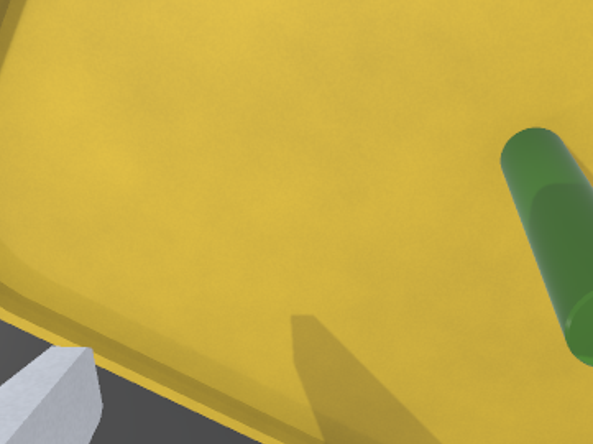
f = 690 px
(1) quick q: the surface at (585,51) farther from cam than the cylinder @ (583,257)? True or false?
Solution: true
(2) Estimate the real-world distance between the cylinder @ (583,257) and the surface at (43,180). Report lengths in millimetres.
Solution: approximately 151 millimetres
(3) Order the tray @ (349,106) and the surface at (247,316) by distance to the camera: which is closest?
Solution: the tray @ (349,106)
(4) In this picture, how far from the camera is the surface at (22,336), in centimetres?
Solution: approximately 23.5 centimetres
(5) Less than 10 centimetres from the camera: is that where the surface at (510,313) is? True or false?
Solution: false
